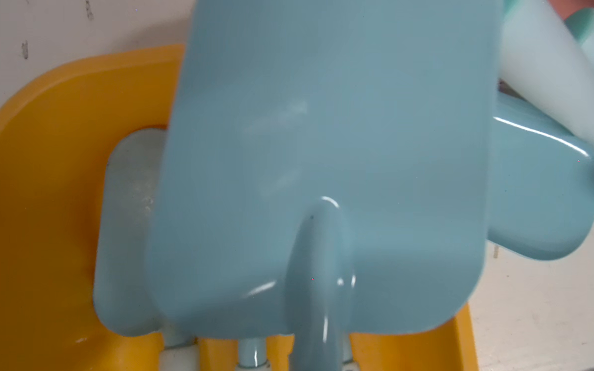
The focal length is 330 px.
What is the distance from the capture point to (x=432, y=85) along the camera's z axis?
0.229ft

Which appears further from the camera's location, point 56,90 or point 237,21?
point 56,90

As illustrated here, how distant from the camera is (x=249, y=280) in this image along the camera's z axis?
75 millimetres

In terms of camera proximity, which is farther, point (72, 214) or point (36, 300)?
point (72, 214)

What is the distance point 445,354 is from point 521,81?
9.7cm

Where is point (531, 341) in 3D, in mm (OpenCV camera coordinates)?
(122, 76, 164)

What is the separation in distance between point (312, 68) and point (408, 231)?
3.8cm

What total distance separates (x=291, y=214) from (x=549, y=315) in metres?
0.172

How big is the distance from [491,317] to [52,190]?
212 mm

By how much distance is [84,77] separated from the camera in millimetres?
123

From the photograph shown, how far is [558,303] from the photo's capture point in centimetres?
16.6

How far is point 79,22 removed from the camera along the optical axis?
7.73 inches

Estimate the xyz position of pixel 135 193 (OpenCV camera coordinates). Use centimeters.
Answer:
(-7.5, 0.4, 16.0)

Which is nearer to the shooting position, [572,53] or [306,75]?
[306,75]

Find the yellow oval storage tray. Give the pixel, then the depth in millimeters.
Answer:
[22, 270], 129 millimeters

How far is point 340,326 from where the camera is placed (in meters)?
0.073

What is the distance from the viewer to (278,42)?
70 mm

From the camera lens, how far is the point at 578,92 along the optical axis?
0.422 feet
